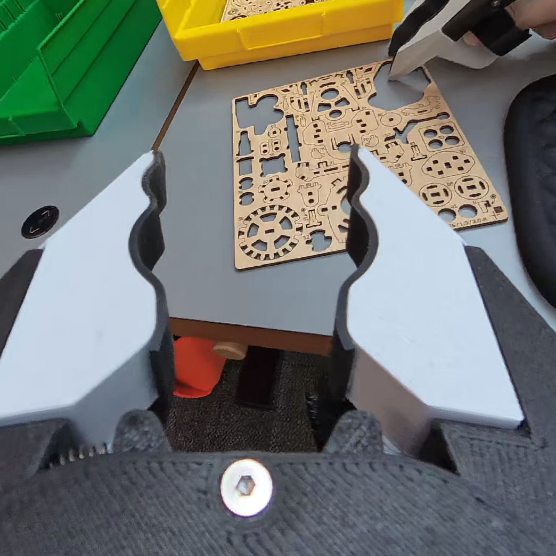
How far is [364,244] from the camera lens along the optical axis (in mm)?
101

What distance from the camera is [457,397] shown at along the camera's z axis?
70 mm

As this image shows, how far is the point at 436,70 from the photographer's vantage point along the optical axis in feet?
1.072

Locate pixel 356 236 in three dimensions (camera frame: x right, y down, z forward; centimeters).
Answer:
(1.9, -1.2, 10.5)

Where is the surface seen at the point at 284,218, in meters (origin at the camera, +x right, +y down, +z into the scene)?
(0.004, -0.044, 0.290)

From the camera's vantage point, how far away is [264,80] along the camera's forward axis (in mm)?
374

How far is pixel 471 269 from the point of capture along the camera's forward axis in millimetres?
88

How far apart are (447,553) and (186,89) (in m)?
0.441

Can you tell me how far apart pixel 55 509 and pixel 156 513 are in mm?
12

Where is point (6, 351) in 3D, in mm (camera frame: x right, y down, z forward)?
(-45, 11, 73)

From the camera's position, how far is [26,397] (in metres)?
0.068

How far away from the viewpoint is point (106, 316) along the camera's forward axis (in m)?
0.078

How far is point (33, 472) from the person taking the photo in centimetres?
6.0

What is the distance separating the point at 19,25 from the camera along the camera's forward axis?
505 millimetres
